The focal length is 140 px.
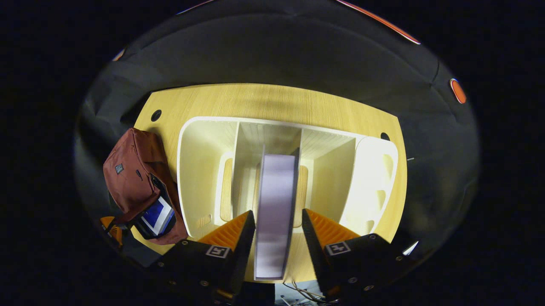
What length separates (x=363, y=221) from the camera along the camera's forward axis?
168mm

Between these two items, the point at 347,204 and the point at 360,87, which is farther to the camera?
the point at 360,87

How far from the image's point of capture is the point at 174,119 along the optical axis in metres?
0.350

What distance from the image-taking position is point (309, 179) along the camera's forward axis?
325mm

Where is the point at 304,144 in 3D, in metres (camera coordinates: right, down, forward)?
(0.053, -0.023, 0.229)

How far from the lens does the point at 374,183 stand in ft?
0.550

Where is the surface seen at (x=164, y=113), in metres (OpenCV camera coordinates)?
(-0.392, -0.176, 0.352)

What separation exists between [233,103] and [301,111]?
0.205m

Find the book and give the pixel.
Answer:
[276, 199]

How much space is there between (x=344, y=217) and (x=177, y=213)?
0.361 m

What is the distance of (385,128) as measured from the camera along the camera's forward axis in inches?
14.77

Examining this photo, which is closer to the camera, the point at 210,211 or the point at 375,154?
the point at 375,154

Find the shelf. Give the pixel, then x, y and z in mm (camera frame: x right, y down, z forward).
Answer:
(200, 140), at (-126, -31, 211)

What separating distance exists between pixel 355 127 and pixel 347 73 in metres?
0.213

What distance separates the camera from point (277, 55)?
0.205m

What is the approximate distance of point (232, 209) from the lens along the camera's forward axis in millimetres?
179

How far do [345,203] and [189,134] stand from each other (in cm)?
25.8

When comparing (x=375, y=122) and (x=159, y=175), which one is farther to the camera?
(x=375, y=122)

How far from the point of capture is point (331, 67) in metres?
0.216
